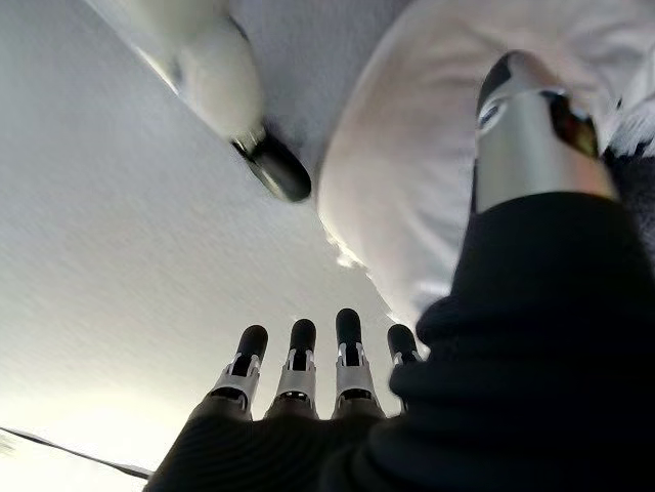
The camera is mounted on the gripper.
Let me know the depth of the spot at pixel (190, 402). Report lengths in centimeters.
~55.3 centimeters.
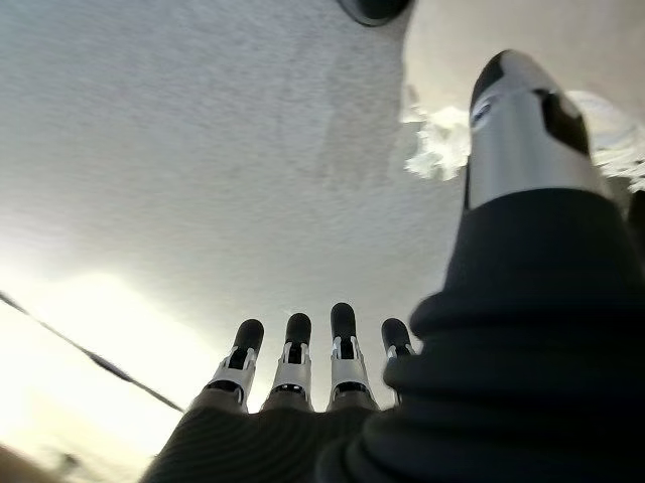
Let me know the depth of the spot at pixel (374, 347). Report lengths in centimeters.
~38.0 centimeters.
